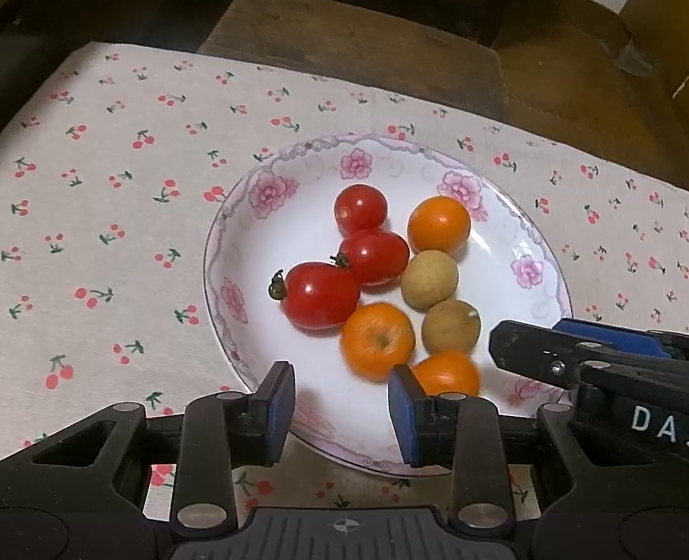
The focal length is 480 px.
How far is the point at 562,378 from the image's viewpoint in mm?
147

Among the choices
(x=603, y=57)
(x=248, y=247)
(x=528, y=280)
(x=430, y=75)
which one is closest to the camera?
(x=248, y=247)

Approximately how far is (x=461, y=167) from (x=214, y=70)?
0.188 metres

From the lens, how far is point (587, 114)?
930 millimetres

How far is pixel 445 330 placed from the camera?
0.714 feet

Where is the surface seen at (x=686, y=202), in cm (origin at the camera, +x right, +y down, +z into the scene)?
(32.5, -7.1, 36.5)

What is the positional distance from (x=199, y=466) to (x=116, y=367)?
142 mm

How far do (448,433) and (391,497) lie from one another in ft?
0.371

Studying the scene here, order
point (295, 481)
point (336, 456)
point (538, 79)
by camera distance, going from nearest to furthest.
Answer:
point (336, 456) < point (295, 481) < point (538, 79)

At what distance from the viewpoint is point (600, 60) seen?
1111 mm

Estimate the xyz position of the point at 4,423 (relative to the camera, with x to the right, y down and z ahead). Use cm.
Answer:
(-15.0, 6.5, 16.5)

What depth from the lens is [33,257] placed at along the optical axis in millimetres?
207

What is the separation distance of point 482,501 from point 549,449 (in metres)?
0.026

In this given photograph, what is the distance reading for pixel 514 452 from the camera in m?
0.094

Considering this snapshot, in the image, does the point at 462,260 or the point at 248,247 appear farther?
the point at 462,260

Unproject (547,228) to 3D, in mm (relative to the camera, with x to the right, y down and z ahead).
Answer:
(140, -35, 307)

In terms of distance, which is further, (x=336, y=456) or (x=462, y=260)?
(x=462, y=260)

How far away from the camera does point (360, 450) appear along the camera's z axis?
177mm

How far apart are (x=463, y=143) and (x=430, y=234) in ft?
0.383

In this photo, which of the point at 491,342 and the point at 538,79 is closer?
the point at 491,342

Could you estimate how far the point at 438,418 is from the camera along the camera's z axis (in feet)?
0.352

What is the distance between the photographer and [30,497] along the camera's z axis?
57 millimetres

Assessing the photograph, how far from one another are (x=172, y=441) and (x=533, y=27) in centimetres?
134.6
